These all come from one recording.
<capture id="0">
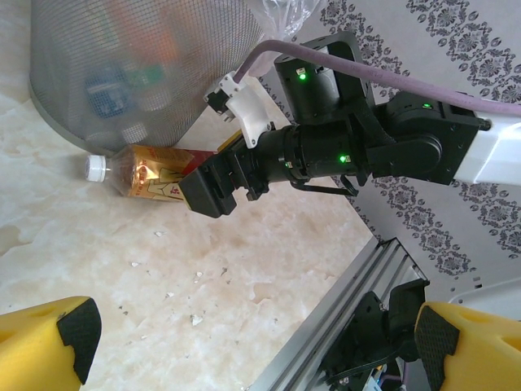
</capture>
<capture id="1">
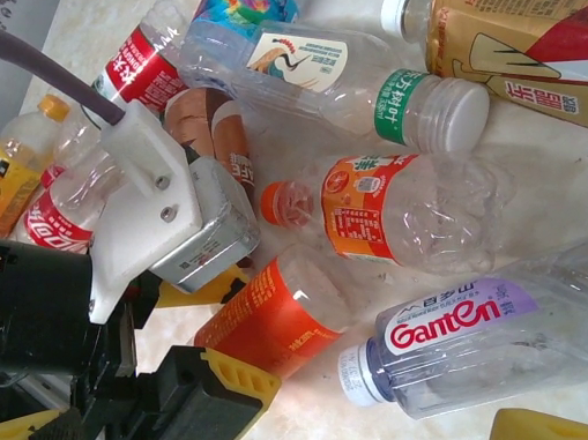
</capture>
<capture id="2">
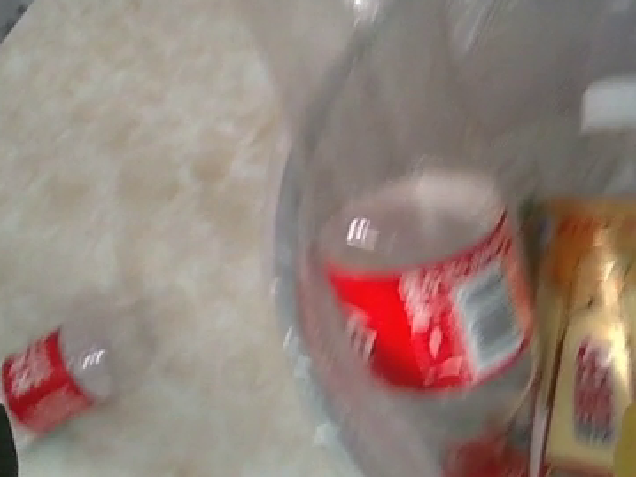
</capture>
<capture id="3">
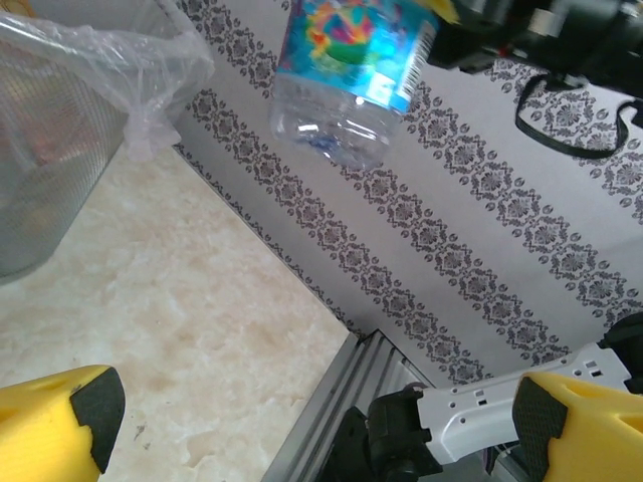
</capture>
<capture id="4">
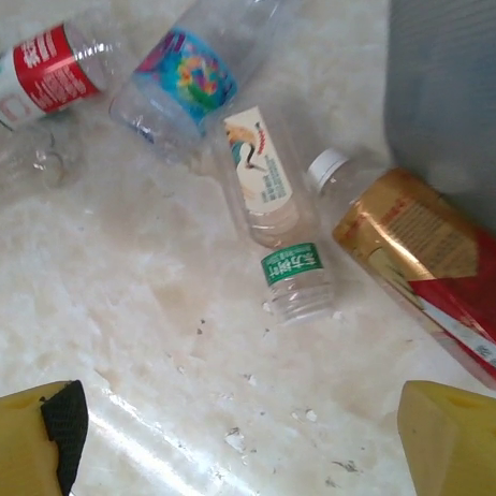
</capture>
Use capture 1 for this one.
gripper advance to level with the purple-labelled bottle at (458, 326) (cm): 8.9
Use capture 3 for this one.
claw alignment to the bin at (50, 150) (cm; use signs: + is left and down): [18.5, -1.1]
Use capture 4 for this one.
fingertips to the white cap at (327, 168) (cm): 21.9
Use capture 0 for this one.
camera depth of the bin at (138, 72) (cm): 31.4
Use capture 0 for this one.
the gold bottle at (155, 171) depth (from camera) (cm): 37.5
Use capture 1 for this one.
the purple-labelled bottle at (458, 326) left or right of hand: right
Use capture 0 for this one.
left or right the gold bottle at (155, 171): left
